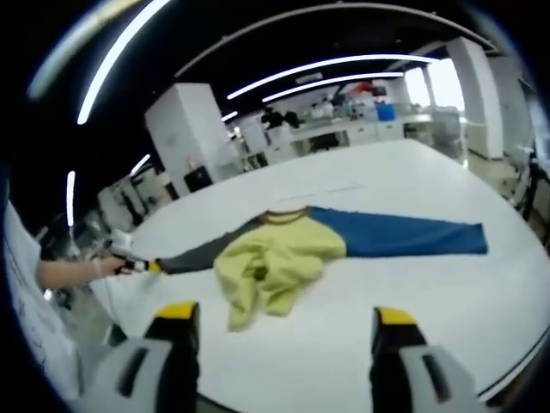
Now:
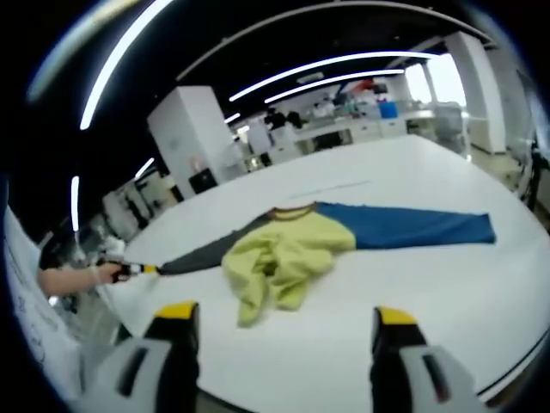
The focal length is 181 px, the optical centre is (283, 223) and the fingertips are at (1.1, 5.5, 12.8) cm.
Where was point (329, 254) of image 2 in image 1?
[319, 261]
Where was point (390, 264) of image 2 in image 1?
[380, 272]
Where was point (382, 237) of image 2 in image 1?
[374, 244]
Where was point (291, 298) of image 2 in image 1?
[280, 303]
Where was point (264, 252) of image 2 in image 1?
[255, 257]
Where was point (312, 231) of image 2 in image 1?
[303, 236]
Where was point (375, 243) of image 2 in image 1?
[366, 250]
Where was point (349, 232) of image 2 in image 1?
[340, 239]
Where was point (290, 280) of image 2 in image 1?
[279, 286]
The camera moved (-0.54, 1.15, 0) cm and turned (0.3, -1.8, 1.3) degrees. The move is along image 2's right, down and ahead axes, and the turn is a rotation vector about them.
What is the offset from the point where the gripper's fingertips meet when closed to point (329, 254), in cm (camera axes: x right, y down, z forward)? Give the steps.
Same point in image 1: (319, 261)
Lens distortion: small
Without the rotation = (319, 261) rotated by (-0.3, 1.8, -1.3) degrees = (326, 261)
Disparity in y = 261 - 254 = 7 px, too small to triangulate
Estimated depth: about 30.1 cm
Right of the camera: about 8.0 cm
Down from the camera: about 5.3 cm
Offset = (right, down, depth) - fingertips = (8.0, 5.3, 30.1) - (1.1, 5.5, 12.8) = (6.9, -0.2, 17.3) cm
Between the fingers? no
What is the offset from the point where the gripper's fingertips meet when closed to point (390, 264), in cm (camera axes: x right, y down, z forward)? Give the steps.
Same point in image 1: (380, 272)
Lens distortion: too large to triangulate
Estimated depth: about 24.5 cm
Right of the camera: about 17.1 cm
Down from the camera: about 6.5 cm
Offset = (right, down, depth) - fingertips = (17.1, 6.5, 24.5) - (1.1, 5.5, 12.8) = (16.0, 1.0, 11.7) cm
Between the fingers? no
